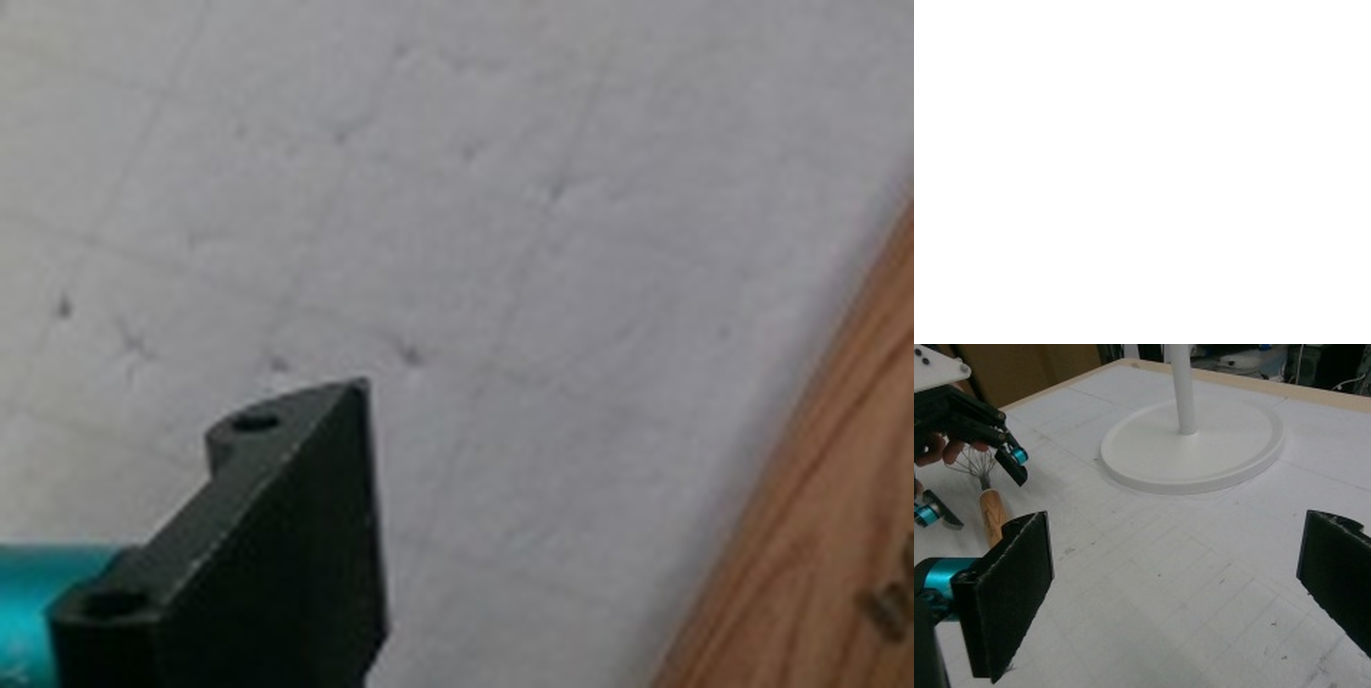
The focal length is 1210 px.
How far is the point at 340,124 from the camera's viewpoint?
14.6 centimetres

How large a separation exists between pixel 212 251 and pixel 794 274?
6.5 centimetres

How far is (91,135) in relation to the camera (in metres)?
0.15

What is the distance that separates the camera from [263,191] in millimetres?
144

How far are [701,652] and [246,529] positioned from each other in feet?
0.14

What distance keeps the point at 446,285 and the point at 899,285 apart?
0.167 feet

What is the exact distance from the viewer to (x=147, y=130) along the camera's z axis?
149mm

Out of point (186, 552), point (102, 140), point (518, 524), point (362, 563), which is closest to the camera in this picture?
point (186, 552)

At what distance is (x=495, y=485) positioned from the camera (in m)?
0.13

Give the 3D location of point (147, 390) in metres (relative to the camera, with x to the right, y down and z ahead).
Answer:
(-0.033, 0.005, 0.139)

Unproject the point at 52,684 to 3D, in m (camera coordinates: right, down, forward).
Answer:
(-0.023, 0.020, 0.073)

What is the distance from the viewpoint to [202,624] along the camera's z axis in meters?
0.07

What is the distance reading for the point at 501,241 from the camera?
0.453 ft

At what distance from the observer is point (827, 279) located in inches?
5.16

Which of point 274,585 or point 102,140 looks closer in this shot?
point 274,585

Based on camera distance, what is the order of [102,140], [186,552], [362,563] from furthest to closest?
[102,140] > [362,563] > [186,552]

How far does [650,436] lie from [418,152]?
43mm

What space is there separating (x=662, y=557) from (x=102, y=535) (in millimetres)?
59

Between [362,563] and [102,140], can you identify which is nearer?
[362,563]

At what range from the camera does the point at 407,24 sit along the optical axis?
0.15 metres

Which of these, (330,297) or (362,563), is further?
(330,297)

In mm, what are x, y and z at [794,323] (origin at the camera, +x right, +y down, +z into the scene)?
(38, -2, 130)

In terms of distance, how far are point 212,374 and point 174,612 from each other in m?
0.07
